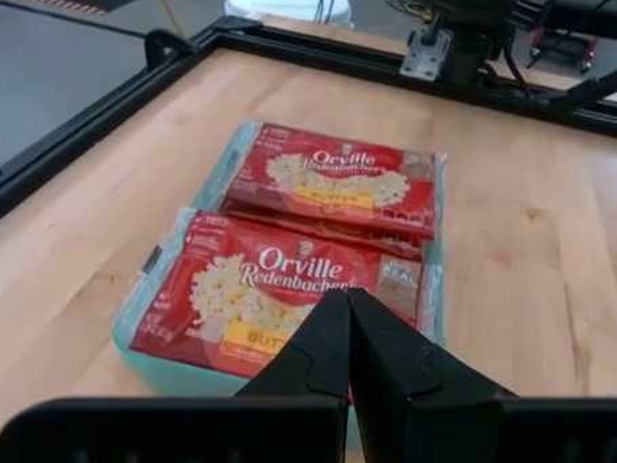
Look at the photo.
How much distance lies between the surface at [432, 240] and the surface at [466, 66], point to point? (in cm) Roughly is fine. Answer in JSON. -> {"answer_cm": 39}
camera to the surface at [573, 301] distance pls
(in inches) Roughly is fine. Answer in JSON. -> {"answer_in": 14}
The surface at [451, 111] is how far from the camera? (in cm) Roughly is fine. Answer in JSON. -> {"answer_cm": 59}
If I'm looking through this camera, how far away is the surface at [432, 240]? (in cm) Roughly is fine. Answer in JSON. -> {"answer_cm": 31}
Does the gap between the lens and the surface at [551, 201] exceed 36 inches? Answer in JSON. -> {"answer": false}
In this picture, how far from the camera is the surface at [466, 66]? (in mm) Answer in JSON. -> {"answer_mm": 599}
